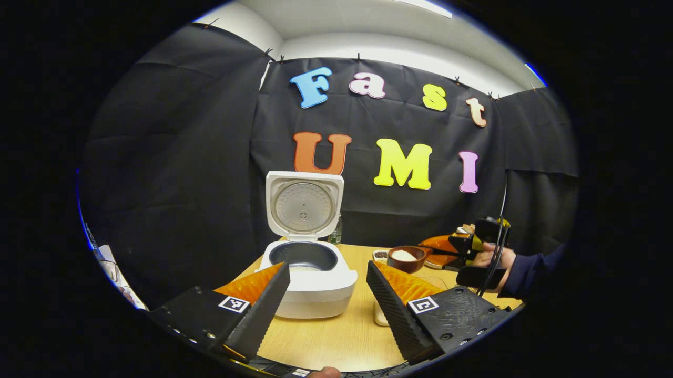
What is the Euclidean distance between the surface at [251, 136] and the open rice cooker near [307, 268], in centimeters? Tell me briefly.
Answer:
About 81 centimetres apart.
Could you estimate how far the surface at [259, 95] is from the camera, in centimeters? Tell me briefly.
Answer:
Close to 78 centimetres.
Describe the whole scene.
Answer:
A white rice cooker with its lid up stands on a light wooden table, between the two black and orange jaws of the gripper in the foreground. To its right is a brown bowl with something white in it, next to another black and orange gripper held by a hand. Black cloth hangs behind the table, with colorful letters on it spelling "Fast UMI".
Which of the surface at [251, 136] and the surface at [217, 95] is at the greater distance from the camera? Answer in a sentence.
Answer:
It would be the surface at [251, 136].
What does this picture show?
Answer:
A fisheye view from a gripper shows an open white rice cooker on a wooden table, with a hand holding a second gripper near a brown bowl on the right.
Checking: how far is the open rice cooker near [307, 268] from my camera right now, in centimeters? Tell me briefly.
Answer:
Roughly 50 centimetres from the viewpoint.
